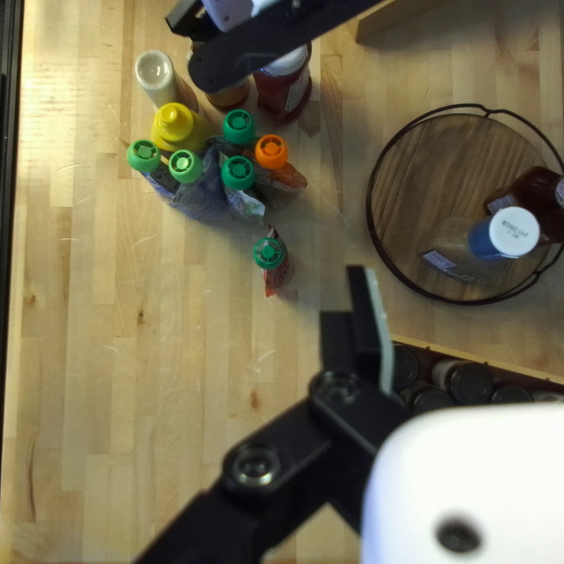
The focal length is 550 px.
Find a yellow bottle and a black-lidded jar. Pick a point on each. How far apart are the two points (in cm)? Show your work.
Yellow bottle: pixel (181, 130), depth ≈ 55.3 cm
Black-lidded jar: pixel (407, 363), depth ≈ 59.2 cm
Offset in the image plane ≈ 33.8 cm
Depth offset = 59.2 − 55.3 = 3.9 cm
Total distance = √(offset in the image plane² + depth offset²) = √(33.8² + 3.9²) = 34.0 cm
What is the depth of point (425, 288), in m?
0.663
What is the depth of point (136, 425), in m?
0.665
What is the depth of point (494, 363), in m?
0.628
